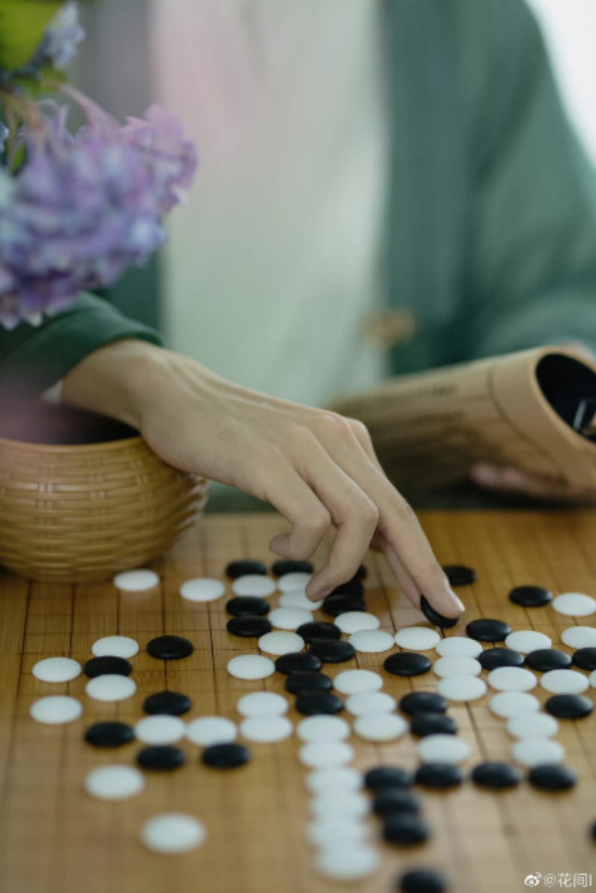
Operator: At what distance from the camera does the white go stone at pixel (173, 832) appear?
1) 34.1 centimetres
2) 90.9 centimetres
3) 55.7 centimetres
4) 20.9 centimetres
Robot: 3
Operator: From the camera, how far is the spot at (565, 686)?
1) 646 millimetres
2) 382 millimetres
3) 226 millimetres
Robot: 1
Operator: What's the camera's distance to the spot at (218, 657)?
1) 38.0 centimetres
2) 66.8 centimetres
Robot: 2
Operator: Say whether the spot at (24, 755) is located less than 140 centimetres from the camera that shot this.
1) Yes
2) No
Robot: 1
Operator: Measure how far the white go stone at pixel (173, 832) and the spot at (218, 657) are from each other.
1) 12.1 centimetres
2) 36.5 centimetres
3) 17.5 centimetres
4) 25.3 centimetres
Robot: 1
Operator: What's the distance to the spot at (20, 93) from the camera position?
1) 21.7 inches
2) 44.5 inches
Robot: 1
